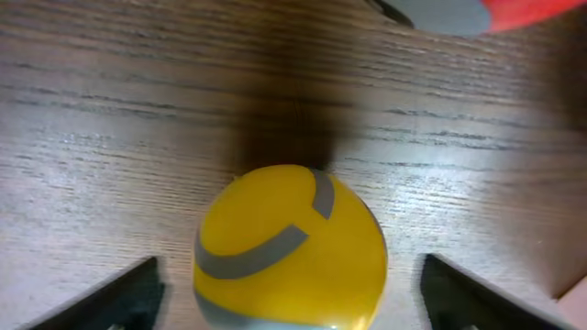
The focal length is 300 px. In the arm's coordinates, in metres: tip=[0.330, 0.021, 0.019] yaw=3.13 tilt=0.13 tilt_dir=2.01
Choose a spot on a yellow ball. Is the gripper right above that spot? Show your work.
Yellow ball: pixel (290, 265)
Where the gripper would land: (288, 205)
Error right in the picture ≈ -0.001 m
Error up in the picture ≈ 0.025 m (as if seen from straight overhead; perspective puts the point's pixel below the landing spot)
Picture right, in the arm's axes = (cos(yaw), sin(yaw)) = (cos(3.13), sin(3.13)) = (-1.000, 0.012)
Picture up, in the arm's axes = (-sin(yaw), cos(yaw)) = (-0.012, -1.000)
Move = error right × picture right + error up × picture up = -0.001 × (-1.000, 0.012) + 0.025 × (-0.012, -1.000) = (0.001, -0.025) m
Goal = tip + move = (0.330, 0.021) + (0.001, -0.025) = (0.331, -0.004) m
Distance to move = √(0.001² + (-0.025)²) = 0.025 m
Lined up (within 0.02 m)? 0.025 ≥ 0.02, so no
